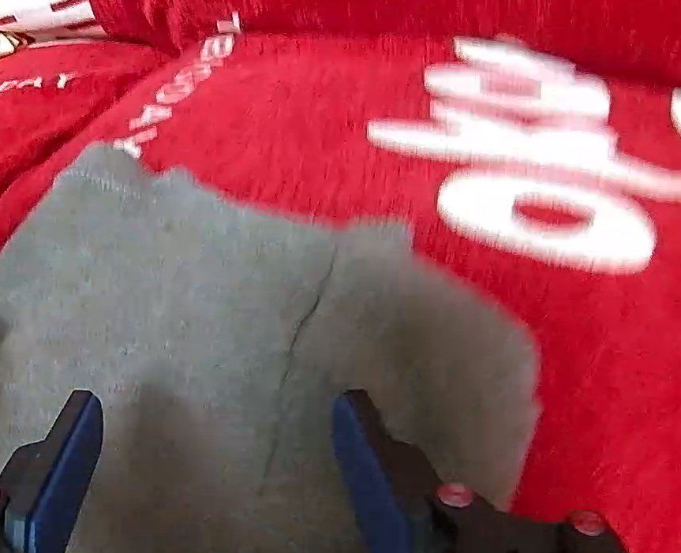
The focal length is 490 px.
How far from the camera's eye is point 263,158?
276 millimetres

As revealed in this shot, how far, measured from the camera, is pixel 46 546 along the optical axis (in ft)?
0.204

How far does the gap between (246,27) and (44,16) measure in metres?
0.265

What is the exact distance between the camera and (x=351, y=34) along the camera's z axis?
38.0 centimetres

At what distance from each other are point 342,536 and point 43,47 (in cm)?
64.8

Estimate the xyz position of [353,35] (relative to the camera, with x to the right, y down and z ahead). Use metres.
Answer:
(0.020, -0.203, 0.380)

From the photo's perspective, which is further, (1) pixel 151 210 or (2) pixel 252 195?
(2) pixel 252 195

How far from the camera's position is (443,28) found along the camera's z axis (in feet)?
1.149

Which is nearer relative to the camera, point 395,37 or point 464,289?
point 464,289

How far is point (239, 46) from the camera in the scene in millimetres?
400

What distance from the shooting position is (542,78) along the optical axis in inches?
13.02

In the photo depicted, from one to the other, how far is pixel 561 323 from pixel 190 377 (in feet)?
0.483

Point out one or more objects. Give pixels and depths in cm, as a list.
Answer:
- small grey fleecy garment (230, 340): 15.1 cm

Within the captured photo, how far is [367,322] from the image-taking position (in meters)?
0.149

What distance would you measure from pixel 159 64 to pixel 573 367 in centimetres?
48.0

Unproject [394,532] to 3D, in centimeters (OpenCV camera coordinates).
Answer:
(1.2, 4.4, 7.7)

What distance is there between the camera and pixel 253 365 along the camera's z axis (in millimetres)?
144

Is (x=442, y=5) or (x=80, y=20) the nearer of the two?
(x=442, y=5)
